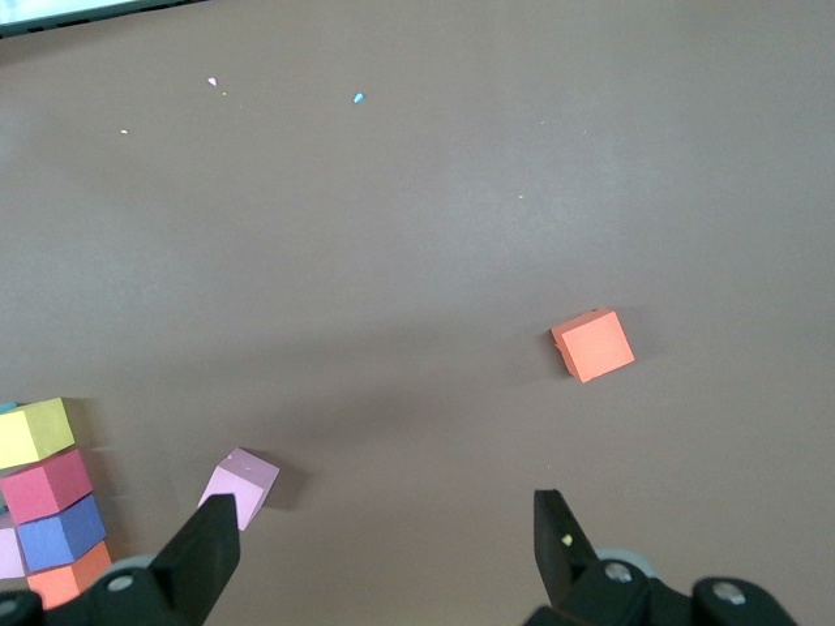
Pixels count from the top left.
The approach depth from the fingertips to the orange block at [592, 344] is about 38cm.
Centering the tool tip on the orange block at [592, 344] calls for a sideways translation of 20cm right.
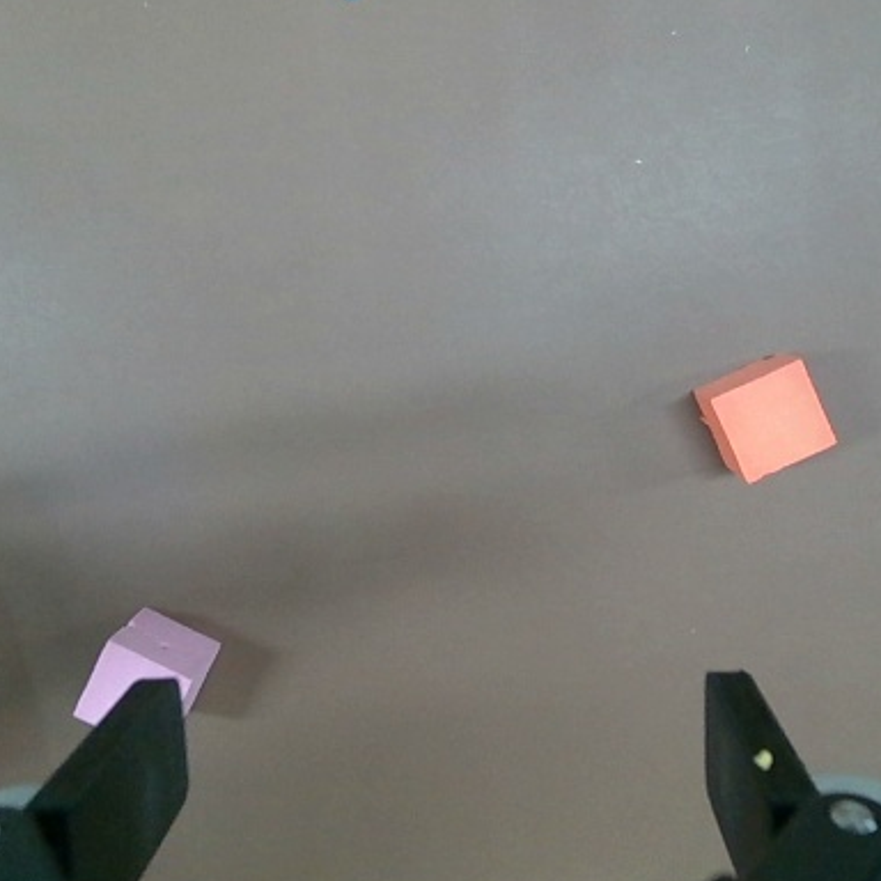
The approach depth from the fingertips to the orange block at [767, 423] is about 38cm.
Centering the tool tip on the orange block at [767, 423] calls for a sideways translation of 18cm right.
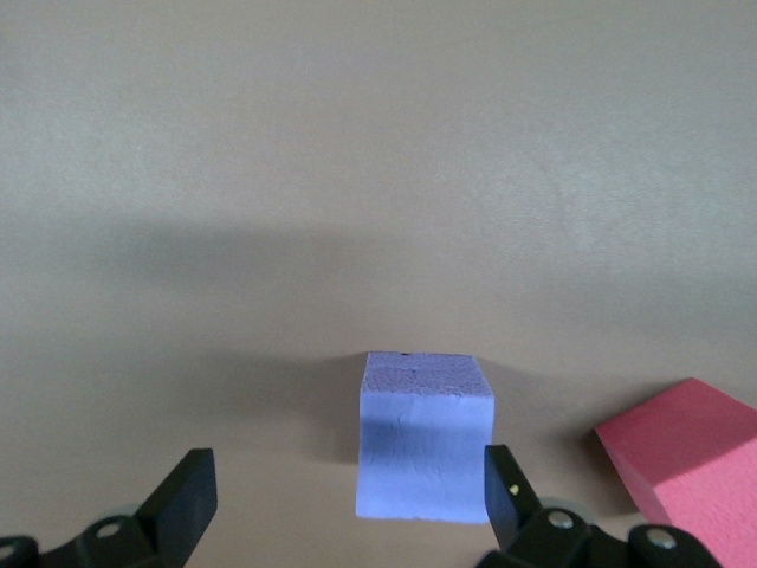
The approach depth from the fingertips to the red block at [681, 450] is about 4cm.
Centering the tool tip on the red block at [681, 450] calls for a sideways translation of 15cm right.
